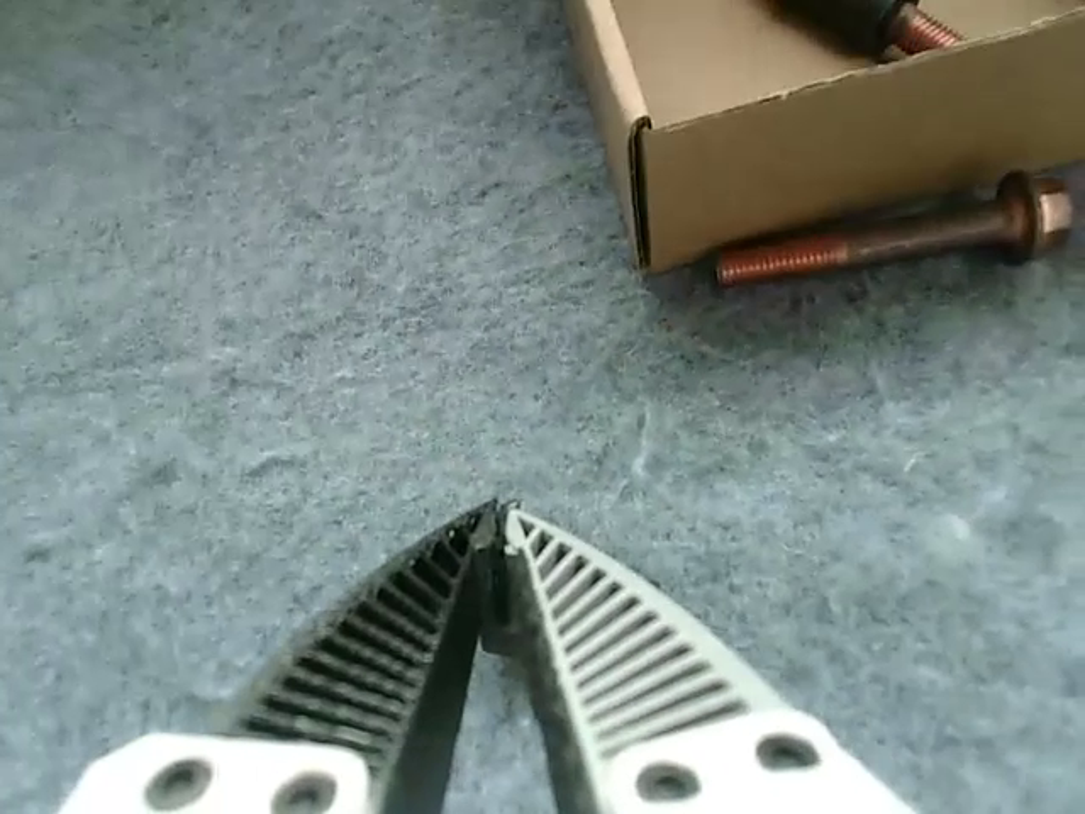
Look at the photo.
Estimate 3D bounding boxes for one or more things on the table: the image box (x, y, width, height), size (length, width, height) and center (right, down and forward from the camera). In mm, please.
- copper metal bolt: [717, 173, 356, 114], [73, 17, 15], [77, -38, 174] mm

